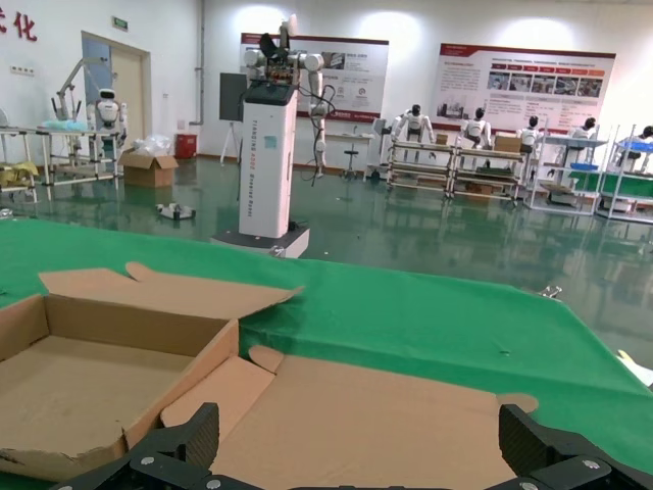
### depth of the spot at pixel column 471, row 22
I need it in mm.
5948

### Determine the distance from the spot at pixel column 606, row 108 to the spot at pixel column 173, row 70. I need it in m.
6.752

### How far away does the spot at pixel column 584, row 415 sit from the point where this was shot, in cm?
41.0

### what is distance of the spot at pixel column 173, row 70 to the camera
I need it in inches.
259.9

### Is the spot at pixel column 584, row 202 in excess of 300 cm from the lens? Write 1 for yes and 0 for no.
1

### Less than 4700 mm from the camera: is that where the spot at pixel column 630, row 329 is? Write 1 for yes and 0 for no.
1

